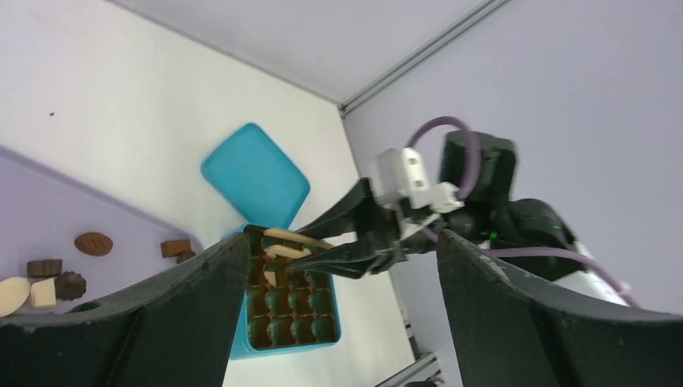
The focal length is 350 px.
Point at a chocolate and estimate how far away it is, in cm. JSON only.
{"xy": [69, 282], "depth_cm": 35.2}
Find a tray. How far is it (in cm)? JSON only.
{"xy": [53, 209], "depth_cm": 38.5}
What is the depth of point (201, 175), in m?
0.557
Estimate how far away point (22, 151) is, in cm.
38.8
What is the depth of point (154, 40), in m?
0.596
